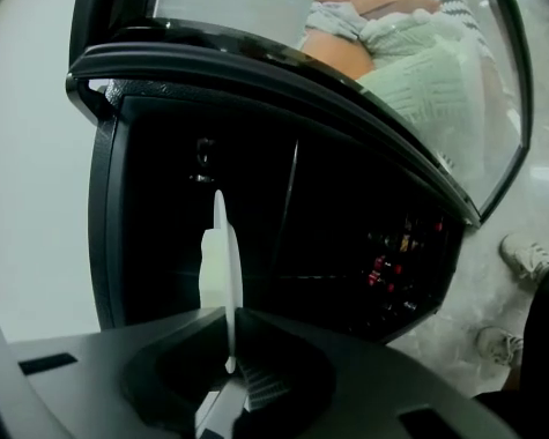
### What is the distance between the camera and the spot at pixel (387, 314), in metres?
0.432 m

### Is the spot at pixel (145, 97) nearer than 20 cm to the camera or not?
yes

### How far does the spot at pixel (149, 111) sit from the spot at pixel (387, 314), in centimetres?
64.5 cm

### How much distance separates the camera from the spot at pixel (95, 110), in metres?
0.084 m

